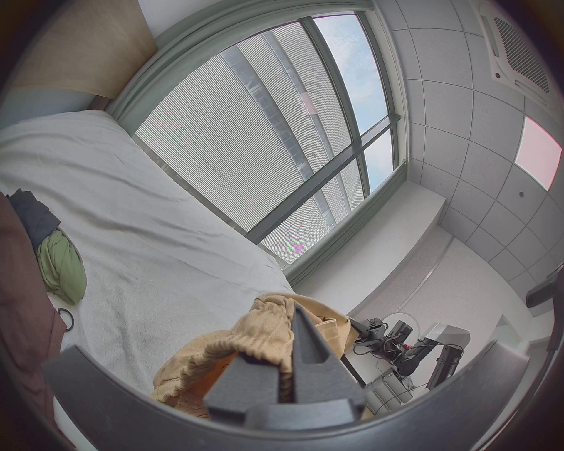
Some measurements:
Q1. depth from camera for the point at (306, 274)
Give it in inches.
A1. 82.8 inches

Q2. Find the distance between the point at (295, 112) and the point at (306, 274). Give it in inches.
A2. 76.6 inches

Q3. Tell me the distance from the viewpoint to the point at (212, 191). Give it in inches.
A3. 46.7 inches

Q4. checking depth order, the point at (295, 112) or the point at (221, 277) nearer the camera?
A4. The point at (221, 277)

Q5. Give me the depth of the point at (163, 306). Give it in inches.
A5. 11.4 inches

